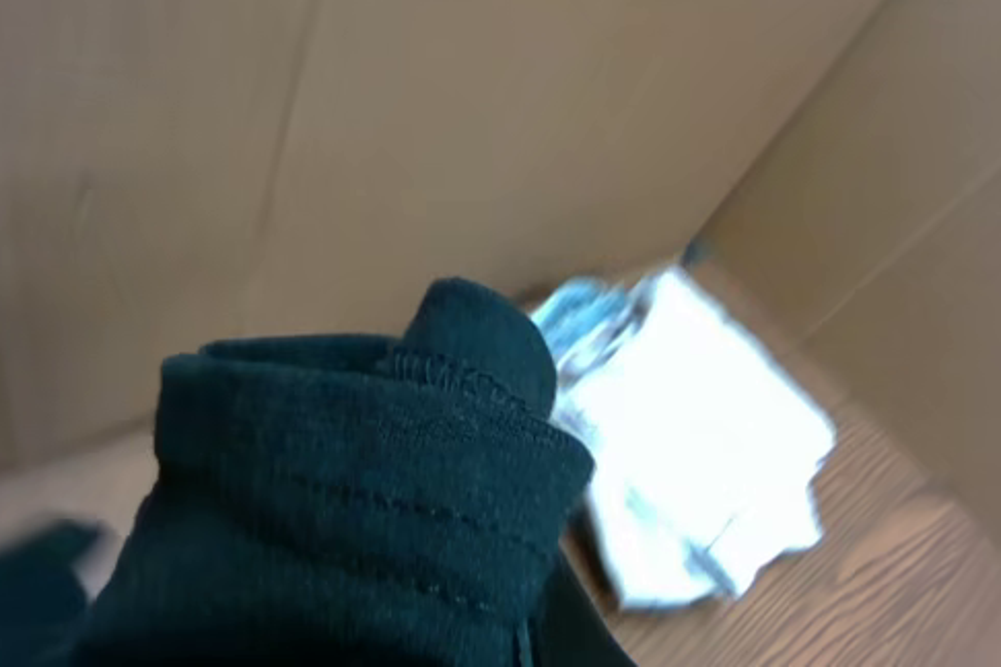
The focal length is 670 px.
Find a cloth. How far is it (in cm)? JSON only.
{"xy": [705, 433], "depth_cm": 58.9}
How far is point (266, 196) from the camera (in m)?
0.38
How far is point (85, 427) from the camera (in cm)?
44.9
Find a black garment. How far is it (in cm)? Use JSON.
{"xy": [357, 505], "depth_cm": 7.0}
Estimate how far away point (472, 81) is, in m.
0.41
